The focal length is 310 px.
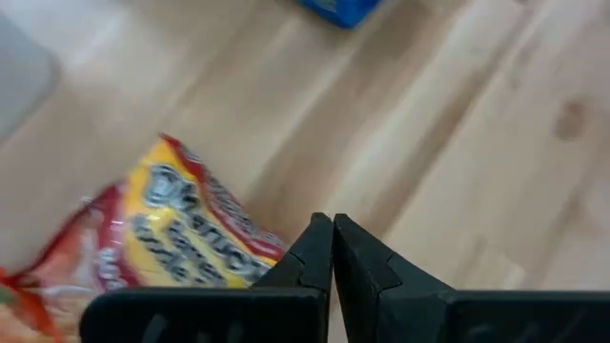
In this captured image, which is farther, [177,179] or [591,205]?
[591,205]

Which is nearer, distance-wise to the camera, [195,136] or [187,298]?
[187,298]

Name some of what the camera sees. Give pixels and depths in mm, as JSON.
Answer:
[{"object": "yellow-and-red packet", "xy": [181, 229], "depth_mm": 141}]

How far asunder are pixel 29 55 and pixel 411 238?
0.876 ft

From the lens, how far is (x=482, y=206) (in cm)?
20.3

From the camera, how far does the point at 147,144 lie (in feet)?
0.625

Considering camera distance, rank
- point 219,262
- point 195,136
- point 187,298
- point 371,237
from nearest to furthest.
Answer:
point 187,298 → point 371,237 → point 219,262 → point 195,136

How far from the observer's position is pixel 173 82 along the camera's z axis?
0.650 ft

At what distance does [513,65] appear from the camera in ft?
0.728

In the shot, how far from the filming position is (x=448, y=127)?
0.210 metres

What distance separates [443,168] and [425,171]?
0.52 inches

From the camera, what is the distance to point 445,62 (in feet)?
0.713

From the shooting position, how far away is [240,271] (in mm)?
142

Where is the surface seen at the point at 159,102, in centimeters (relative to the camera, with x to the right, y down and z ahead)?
(-9.4, -4.6, 19.5)

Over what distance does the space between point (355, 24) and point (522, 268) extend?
19.8 cm

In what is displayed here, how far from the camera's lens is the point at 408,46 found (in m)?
0.217

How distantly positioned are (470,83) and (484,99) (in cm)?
1.5

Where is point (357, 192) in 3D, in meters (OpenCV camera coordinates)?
(0.032, 0.012, 0.197)
